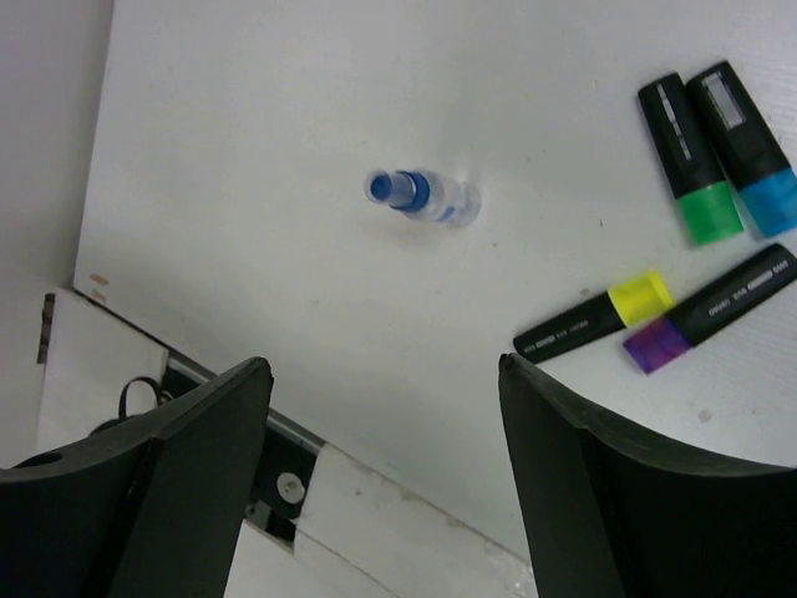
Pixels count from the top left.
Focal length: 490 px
If we cropped this photo down to only its left half, would the blue-capped marker located at <756, 165> still be in it?

no

If I crop the image to keep only what lies left of the gripper, will the green-capped marker located at <701, 189> still be in the crop?

no

